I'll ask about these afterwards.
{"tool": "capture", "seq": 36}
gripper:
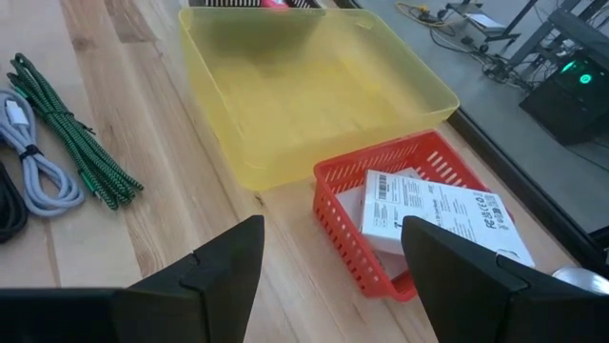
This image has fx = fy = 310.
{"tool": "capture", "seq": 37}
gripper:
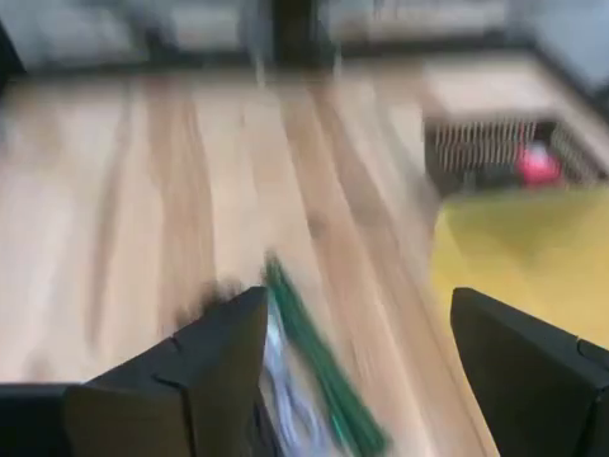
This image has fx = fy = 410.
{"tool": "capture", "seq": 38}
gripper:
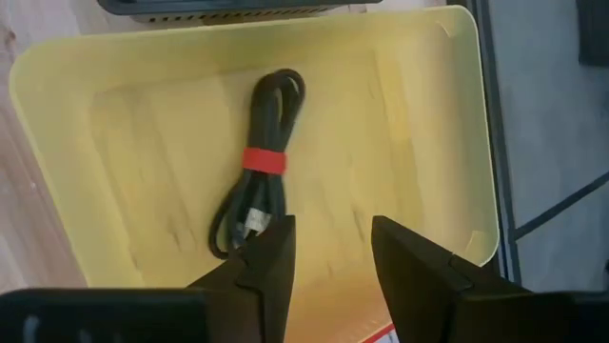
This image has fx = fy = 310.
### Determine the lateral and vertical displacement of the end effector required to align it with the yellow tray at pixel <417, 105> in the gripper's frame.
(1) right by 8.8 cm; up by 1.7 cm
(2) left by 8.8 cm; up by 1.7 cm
1

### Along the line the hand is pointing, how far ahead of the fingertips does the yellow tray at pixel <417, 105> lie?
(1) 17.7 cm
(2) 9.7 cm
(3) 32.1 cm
1

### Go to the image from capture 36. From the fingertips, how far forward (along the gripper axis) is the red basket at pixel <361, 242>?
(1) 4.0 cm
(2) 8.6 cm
2

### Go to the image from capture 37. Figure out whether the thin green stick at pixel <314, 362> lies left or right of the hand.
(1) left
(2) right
1

